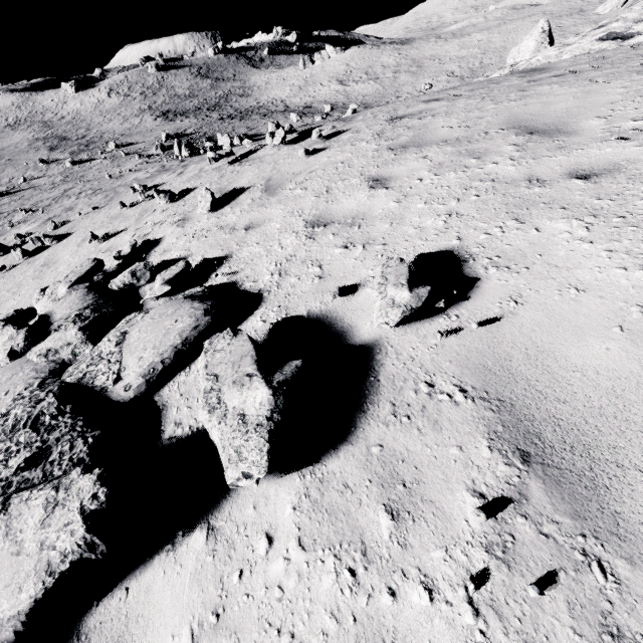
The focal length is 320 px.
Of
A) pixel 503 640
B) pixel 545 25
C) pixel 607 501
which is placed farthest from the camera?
pixel 545 25

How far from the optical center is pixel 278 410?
79.1 inches

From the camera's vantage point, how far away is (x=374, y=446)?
195 centimetres

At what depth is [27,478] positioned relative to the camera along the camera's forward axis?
244 cm

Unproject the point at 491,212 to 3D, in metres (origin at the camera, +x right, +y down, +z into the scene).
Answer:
(1.66, -1.06, 3.14)

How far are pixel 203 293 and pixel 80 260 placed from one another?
223 inches

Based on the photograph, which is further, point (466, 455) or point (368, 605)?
point (466, 455)

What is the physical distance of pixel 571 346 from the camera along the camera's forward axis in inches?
76.5

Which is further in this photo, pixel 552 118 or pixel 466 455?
pixel 552 118

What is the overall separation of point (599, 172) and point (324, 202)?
310 cm

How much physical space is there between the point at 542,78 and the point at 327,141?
4.10 meters

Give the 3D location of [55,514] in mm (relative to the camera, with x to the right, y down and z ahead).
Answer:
(-1614, 1174, 1952)

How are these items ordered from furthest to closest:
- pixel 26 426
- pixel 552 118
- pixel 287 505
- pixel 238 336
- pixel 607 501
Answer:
pixel 552 118
pixel 26 426
pixel 238 336
pixel 287 505
pixel 607 501

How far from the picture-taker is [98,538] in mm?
1822

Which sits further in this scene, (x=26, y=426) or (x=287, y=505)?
(x=26, y=426)

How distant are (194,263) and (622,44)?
9.61 m

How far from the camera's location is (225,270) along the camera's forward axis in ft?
14.4

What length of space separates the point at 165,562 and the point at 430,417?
6.00ft

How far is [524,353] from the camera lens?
6.60 ft

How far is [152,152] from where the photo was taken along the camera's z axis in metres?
38.0

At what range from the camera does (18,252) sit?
953cm

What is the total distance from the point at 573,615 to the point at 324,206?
14.7 feet

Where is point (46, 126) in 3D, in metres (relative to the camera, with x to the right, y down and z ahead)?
(-59.08, -42.02, 69.12)
